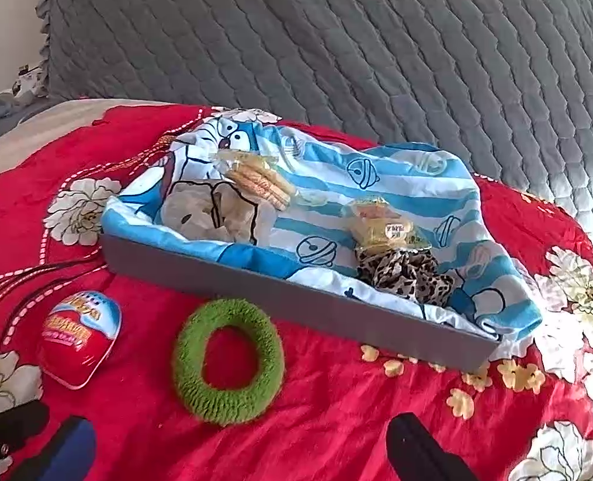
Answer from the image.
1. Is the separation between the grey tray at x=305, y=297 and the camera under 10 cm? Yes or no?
No
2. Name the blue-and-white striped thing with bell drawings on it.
a cloth lining the box
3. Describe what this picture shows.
A grey box lined with a patterned cloth and holding scrunchies and packaged snacks sits on a red floral bedspread, with a green fuzzy ring and a red egg-shaped package in front of it.
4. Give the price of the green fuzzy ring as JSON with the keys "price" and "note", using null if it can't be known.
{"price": null, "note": "The photo doesn't show what the green fuzzy ring cost."}
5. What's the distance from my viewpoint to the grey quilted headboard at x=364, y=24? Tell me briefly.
Approximately 52 cm.
